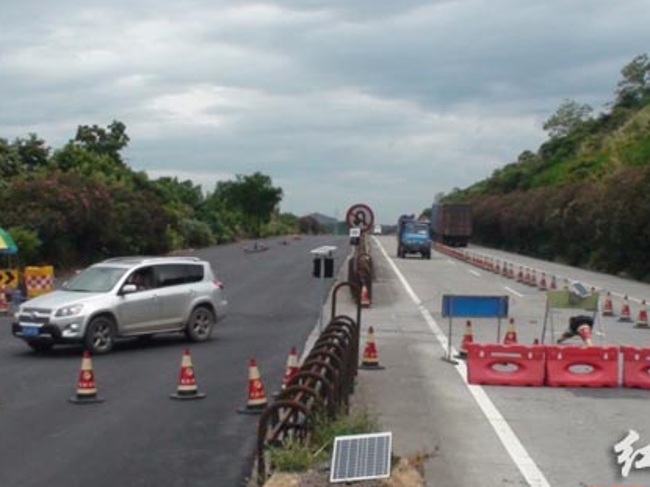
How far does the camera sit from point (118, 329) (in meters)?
19.3

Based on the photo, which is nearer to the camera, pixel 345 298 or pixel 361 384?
pixel 361 384

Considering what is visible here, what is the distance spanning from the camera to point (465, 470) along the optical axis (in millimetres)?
9908

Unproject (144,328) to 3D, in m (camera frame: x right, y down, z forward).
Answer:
(-3.26, 1.53, 19.94)

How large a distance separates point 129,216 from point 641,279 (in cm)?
2512

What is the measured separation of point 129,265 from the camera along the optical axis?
2036 centimetres

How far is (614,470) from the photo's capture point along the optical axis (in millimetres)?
9962

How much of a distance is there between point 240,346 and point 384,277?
2327 centimetres

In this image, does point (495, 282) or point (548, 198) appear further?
point (548, 198)

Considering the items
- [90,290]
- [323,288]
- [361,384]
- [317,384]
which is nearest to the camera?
[317,384]

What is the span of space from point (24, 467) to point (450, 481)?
386 centimetres

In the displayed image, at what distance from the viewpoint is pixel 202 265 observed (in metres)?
21.7

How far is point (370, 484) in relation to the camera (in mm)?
8545

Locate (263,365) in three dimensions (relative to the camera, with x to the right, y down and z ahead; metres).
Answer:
(-0.97, 1.94, 17.43)

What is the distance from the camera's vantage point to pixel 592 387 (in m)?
15.3

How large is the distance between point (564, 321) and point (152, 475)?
17823mm

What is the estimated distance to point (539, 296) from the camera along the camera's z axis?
115ft

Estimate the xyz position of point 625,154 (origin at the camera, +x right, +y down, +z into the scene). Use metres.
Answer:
(20.59, -6.11, 74.56)

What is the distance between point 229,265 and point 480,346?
38417 millimetres

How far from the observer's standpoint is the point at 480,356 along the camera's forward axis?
15.7 metres

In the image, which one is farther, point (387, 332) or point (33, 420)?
point (387, 332)

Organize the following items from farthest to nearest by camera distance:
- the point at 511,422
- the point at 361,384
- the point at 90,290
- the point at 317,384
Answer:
the point at 90,290 → the point at 361,384 → the point at 511,422 → the point at 317,384

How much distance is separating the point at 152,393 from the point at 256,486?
18.4ft
